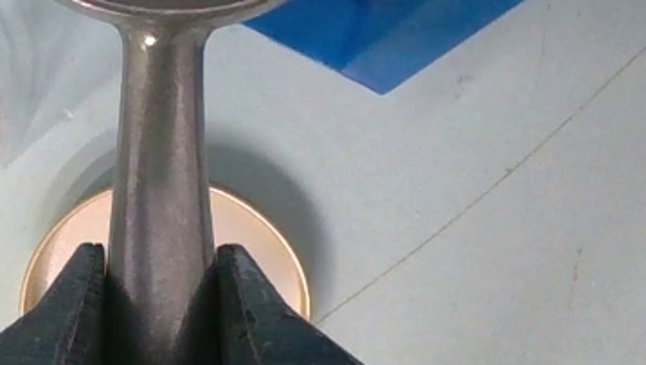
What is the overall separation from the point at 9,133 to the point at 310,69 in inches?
3.51

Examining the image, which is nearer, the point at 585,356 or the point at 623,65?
the point at 623,65

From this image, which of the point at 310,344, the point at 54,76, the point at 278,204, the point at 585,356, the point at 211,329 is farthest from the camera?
the point at 585,356

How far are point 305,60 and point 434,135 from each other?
4.5 centimetres

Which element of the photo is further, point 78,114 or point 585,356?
point 585,356

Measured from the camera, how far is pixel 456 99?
0.778 ft

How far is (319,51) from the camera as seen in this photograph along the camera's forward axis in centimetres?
16.9

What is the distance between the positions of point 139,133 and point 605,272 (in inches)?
7.21

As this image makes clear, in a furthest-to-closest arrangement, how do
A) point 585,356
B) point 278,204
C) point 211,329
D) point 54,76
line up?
point 585,356 → point 278,204 → point 54,76 → point 211,329

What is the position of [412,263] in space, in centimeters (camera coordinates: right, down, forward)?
(2.6, 2.5, 24.8)

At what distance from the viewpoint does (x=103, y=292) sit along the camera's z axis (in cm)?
12.2

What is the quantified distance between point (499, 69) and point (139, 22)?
14.1 cm

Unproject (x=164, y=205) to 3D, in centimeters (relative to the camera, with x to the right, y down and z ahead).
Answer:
(-2.6, 0.4, 12.2)

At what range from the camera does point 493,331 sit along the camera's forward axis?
260 mm

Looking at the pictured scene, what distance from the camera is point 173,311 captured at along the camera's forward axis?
4.65 inches

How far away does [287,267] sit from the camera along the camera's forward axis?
0.767 ft

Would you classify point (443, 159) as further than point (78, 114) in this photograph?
Yes

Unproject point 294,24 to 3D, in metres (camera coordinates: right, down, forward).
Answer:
(-0.007, -0.034, 0.167)

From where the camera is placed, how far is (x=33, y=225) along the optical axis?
22.1 centimetres

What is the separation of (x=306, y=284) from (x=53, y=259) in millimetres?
76

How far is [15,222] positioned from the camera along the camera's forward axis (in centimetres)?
22.0

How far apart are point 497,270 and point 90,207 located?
12.6cm

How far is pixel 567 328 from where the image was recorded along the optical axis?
26.5 centimetres
